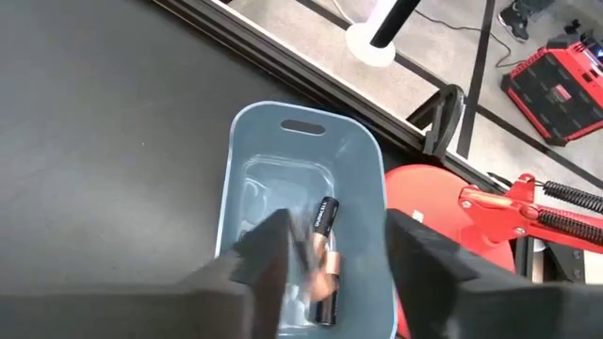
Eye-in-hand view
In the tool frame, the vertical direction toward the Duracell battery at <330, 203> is down.
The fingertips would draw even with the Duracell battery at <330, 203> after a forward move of 0.12 meters.
